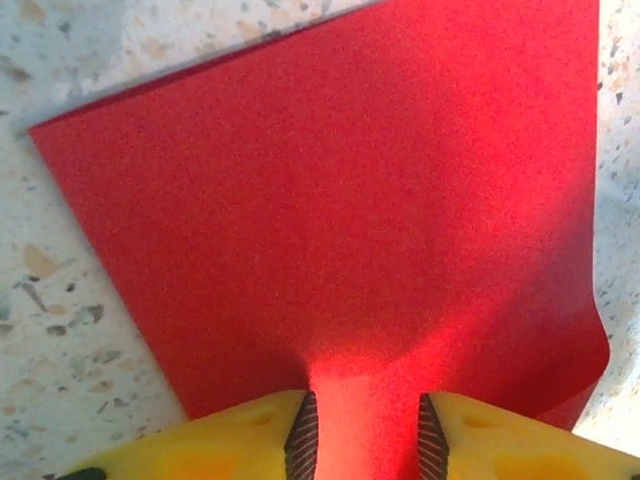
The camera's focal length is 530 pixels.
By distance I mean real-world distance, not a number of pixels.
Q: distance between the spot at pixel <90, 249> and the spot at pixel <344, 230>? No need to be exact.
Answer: 4 centimeters.
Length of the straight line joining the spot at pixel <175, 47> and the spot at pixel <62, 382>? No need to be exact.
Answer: 5 centimeters.
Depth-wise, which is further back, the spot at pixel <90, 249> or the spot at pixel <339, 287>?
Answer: The spot at pixel <339, 287>.
